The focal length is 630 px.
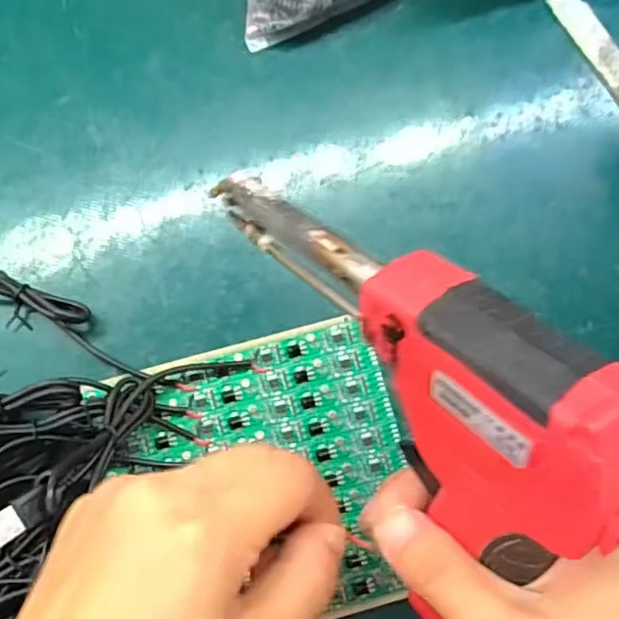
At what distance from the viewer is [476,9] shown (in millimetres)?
366

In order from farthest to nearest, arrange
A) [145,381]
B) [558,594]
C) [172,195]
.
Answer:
[172,195]
[145,381]
[558,594]

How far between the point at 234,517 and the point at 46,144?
0.24 m

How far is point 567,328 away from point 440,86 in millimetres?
143

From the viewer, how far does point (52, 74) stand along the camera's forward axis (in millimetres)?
335

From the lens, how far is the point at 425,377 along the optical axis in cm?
17.8

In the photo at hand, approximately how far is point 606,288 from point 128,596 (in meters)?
0.29

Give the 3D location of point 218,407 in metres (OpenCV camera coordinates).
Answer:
(-0.047, 0.050, 0.309)

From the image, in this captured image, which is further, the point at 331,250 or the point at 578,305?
the point at 578,305

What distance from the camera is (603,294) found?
34.3 cm

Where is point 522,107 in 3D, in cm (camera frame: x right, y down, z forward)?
(11.0, -10.3, 35.2)

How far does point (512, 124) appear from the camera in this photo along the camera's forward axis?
13.72 inches

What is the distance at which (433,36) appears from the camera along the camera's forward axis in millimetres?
359

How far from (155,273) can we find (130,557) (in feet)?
0.60

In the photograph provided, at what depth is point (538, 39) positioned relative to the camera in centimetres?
36.4

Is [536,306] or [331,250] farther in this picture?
[536,306]

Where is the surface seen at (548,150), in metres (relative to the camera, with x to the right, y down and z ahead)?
(0.123, -0.081, 0.350)

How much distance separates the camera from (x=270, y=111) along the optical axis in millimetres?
344

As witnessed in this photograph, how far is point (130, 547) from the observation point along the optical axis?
161mm

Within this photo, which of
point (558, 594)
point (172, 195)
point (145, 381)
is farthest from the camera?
point (172, 195)

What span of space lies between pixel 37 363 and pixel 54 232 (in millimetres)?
68

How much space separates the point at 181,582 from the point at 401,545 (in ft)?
0.27
